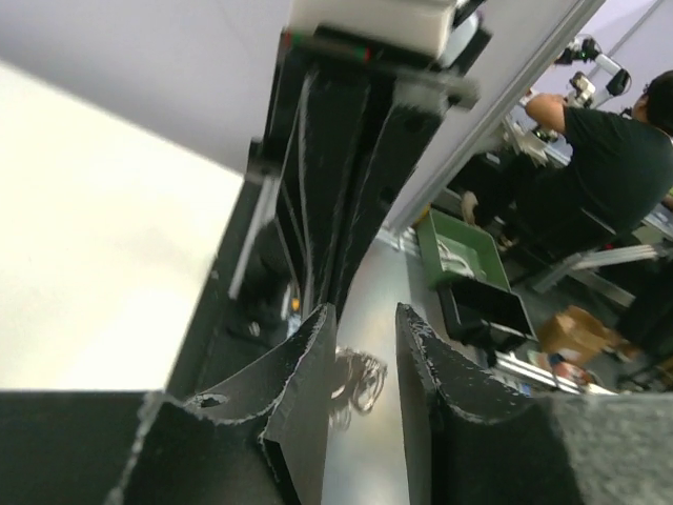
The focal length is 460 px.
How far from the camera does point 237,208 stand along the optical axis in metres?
0.799

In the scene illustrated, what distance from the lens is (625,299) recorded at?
306.6 centimetres

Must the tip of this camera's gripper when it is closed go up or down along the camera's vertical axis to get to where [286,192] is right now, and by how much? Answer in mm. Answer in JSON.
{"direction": "up", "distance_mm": 49}

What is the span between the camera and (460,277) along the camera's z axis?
2.908ft

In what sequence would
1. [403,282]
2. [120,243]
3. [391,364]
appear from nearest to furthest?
[120,243], [391,364], [403,282]

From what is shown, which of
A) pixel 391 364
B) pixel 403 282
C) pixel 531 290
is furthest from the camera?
pixel 531 290

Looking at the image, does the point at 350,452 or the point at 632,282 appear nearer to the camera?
the point at 350,452

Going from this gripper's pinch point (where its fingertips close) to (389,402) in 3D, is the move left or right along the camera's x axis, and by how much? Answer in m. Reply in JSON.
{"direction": "right", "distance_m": 0.070}

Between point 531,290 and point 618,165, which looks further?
point 531,290

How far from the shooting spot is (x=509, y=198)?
85.57 inches

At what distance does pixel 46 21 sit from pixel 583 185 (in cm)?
164.3

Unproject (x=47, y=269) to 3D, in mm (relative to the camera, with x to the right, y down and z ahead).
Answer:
(-342, 21, 565)

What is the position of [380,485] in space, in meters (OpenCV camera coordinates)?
(0.057, 0.302, 0.583)

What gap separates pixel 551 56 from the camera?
0.694 meters

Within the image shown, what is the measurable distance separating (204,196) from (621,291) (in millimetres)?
3206

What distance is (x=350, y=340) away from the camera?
2.372ft

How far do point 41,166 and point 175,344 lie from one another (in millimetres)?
321

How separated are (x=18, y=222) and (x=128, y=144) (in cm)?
23.8

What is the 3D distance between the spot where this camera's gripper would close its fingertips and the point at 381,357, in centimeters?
60.3

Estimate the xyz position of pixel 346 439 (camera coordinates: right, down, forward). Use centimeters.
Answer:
(1.4, 24.9, 60.5)

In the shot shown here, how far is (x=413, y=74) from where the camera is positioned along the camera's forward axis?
16.7cm

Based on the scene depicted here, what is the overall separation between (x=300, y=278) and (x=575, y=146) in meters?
1.708

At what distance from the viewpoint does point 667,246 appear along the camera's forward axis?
8.685 ft

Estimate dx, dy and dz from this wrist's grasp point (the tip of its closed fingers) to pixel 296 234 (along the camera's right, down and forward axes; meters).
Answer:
(-0.030, -0.029, 0.082)

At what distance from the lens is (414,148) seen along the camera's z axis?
0.584 ft

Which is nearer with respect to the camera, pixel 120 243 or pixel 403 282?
pixel 120 243

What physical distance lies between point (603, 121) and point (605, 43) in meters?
1.400
